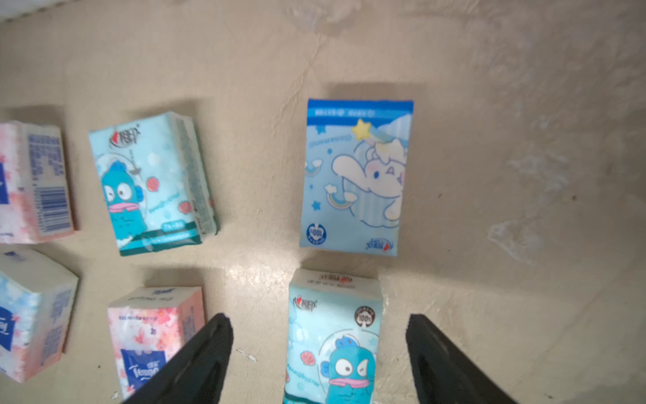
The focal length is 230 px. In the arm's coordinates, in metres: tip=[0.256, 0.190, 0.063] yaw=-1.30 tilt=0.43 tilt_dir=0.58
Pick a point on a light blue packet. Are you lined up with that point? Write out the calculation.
Light blue packet: pixel (355, 174)
Where the gripper would land: (327, 296)
Error right in the image ≈ 0.014 m
Error up in the image ≈ 0.062 m
Image right, in the arm's axes = (cos(yaw), sin(yaw)) = (cos(-1.30), sin(-1.30)) = (0.267, -0.964)
Image up, in the arm's axes = (-sin(yaw), cos(yaw)) = (0.964, 0.267)
Move = error right × image right + error up × image up = 0.014 × (0.267, -0.964) + 0.062 × (0.964, 0.267) = (0.064, 0.003) m
Goal = tip + move = (0.256, 0.190) + (0.064, 0.003) = (0.320, 0.193) m
Distance to move = √(0.064² + 0.003²) = 0.064 m
Lined up (within 0.02 m)? 0.064 ≥ 0.02, so no
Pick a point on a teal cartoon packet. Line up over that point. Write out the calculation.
Teal cartoon packet: pixel (333, 336)
Where the gripper would land: (327, 296)
Error right in the image ≈ 0.005 m
Error up in the image ≈ -0.021 m
Image right, in the arm's axes = (cos(yaw), sin(yaw)) = (cos(-1.30), sin(-1.30)) = (0.267, -0.964)
Image up, in the arm's axes = (-sin(yaw), cos(yaw)) = (0.964, 0.267)
Move = error right × image right + error up × image up = 0.005 × (0.267, -0.964) + (-0.021) × (0.964, 0.267) = (-0.019, -0.010) m
Goal = tip + move = (0.256, 0.190) + (-0.019, -0.010) = (0.237, 0.180) m
Distance to move = √((-0.019)² + (-0.010)²) = 0.021 m
Lined up before moving (within 0.02 m)? 0.021 ≥ 0.02, so no
